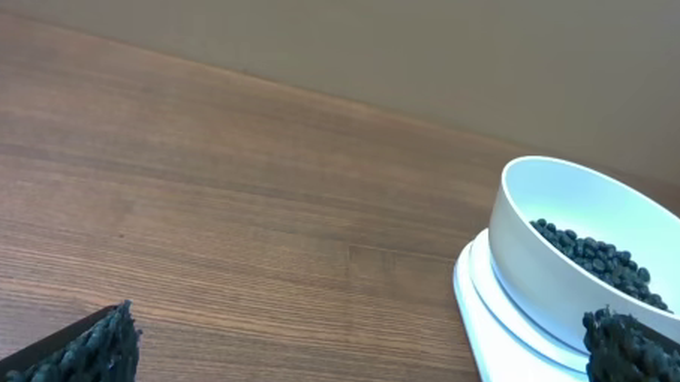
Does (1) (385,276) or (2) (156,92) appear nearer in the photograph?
(1) (385,276)

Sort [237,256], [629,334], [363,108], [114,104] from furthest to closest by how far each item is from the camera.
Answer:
[363,108]
[114,104]
[237,256]
[629,334]

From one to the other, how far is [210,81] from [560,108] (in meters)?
0.455

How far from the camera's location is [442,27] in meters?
0.573

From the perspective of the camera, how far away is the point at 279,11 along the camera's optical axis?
22.01 inches

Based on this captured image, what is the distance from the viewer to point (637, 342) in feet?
0.270

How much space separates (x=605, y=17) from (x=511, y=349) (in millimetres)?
467

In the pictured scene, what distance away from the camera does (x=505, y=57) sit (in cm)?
59.6

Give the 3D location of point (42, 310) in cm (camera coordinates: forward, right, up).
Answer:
(27.4, -15.8, -6.4)

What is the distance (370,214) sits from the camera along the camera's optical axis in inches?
16.88

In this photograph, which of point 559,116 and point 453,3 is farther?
point 559,116

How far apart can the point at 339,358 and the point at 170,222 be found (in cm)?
15.3

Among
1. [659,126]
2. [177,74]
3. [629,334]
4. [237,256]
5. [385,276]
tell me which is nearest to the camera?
[629,334]

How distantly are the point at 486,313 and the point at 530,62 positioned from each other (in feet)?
1.301

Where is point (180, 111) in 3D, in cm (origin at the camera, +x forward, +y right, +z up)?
(48.1, -15.4, 7.8)

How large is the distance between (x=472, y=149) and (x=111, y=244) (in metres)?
0.432

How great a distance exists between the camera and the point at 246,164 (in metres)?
0.440

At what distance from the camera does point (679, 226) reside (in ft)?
1.149

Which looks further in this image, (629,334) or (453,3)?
(453,3)

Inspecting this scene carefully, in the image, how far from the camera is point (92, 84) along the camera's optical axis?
0.477m

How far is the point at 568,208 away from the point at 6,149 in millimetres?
437

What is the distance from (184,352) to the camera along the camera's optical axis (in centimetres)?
27.6

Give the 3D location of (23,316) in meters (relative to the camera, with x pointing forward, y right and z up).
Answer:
(0.268, -0.165, -0.065)
